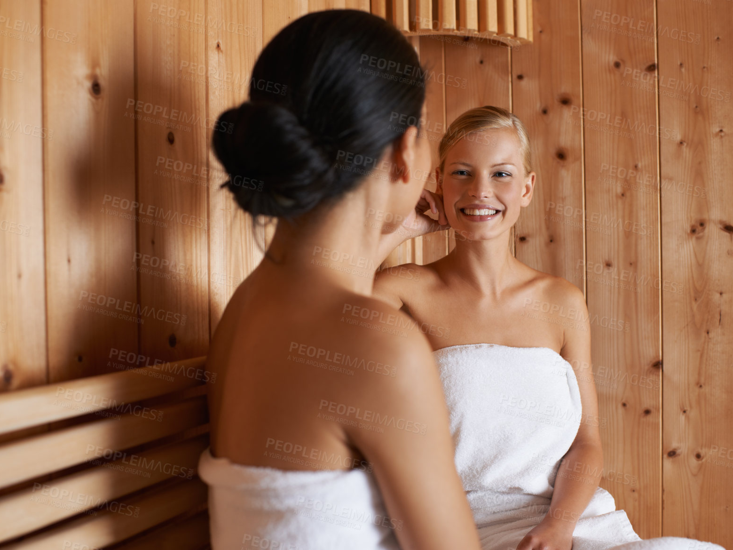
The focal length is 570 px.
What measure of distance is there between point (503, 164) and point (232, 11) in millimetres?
662

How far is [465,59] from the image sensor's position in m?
1.70

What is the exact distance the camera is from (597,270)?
161 cm

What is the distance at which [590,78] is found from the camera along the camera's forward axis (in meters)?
1.59

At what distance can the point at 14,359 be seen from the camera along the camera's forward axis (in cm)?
70

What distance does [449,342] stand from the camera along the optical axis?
1307 mm

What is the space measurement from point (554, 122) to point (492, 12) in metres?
0.35

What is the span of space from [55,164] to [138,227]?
6.6 inches

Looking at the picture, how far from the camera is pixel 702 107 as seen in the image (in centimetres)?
150

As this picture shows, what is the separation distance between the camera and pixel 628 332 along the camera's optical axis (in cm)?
158

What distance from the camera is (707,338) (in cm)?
151

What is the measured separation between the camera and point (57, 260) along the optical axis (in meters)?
0.75

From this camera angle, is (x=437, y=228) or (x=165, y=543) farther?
(x=437, y=228)

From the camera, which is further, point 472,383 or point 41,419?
point 472,383

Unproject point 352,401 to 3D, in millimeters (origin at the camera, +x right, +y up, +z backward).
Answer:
(-15, -140, -632)

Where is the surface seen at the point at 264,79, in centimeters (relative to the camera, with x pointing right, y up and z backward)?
(-13, 25, -73)

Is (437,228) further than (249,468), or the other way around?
(437,228)

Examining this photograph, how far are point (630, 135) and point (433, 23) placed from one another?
62 cm

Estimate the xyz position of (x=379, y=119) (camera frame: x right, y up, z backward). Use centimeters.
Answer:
(2, 19, -71)

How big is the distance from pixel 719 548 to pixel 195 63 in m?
1.20

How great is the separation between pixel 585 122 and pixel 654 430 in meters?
0.88

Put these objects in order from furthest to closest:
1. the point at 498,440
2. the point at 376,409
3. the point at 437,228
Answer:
the point at 437,228, the point at 498,440, the point at 376,409

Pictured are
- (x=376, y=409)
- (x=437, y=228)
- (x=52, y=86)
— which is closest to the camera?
(x=376, y=409)
